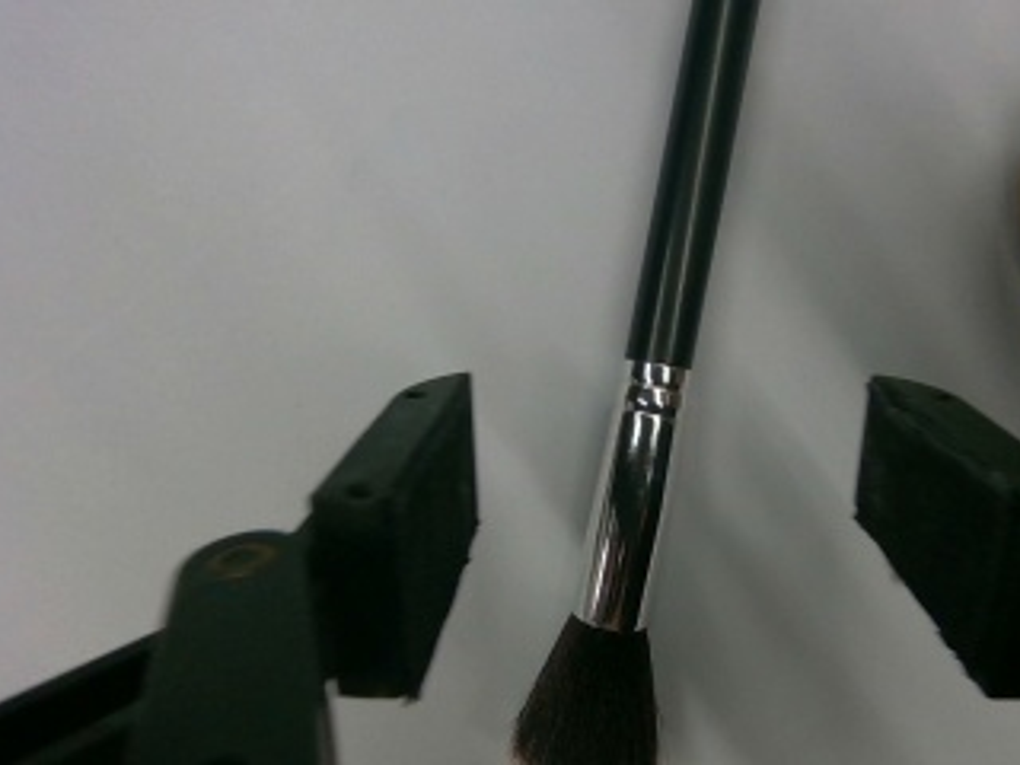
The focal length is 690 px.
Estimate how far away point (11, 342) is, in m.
0.130
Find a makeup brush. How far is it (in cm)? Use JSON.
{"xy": [591, 709], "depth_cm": 11.4}
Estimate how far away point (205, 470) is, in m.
0.131
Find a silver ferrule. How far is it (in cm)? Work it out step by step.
Position in the image: (639, 460)
Edge pixels: (608, 629), (653, 365)
Size in the image = √((653 − 608)² + (629 − 365)²) = 268 px
Actual size ≈ 4.5 cm
Distance from the camera = focal length × actual size / size in the image = 690 × 4.5 / 268 = 11.6 cm
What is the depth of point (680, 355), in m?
0.118
